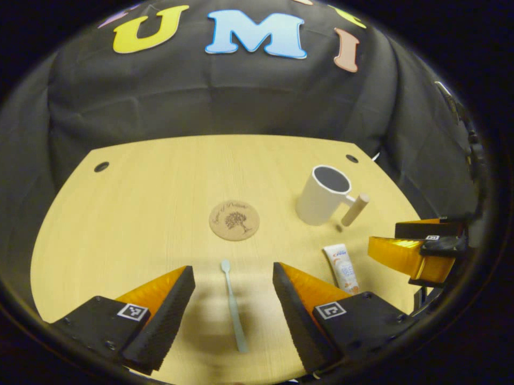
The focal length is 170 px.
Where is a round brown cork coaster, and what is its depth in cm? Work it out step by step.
Pixel: (234, 217)
Opposite edges: (209, 220), (259, 220)
Span in the image = 259 − 209 = 50 px
Actual span ≈ 10.4 cm
Distance from the camera = focal length × actual span ÷ span in the image = 170 × 10.4 ÷ 50 = 35.4 cm
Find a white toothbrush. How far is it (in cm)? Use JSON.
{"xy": [234, 317], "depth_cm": 20.5}
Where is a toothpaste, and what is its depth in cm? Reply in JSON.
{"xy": [337, 252], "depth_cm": 27.2}
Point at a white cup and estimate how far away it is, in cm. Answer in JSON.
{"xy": [332, 181], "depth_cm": 32.2}
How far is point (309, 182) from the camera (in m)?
0.310
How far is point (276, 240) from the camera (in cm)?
31.9
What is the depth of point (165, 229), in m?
0.328
